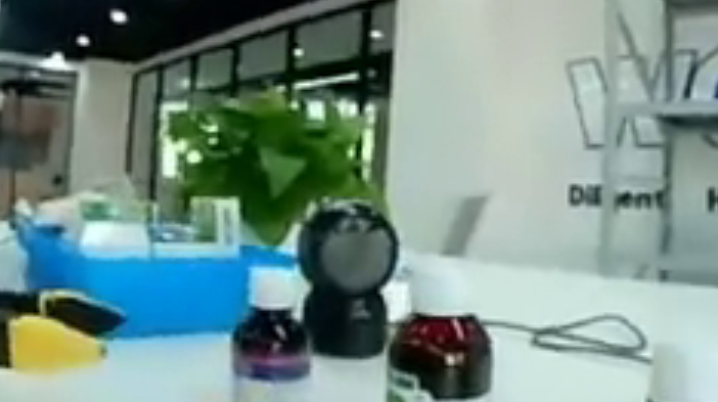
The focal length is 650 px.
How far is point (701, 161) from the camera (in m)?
2.664
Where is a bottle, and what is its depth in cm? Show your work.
Pixel: (440, 354)
Edge pixels: (388, 386), (489, 386)
Span in pixels = 489 - 388 = 101 px
Real span ~ 4.4 cm
Distance = focal length * real span / span in pixels = 650 * 4.4 / 101 = 28.3 cm
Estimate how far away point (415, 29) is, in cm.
372.5
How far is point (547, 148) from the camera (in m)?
3.219
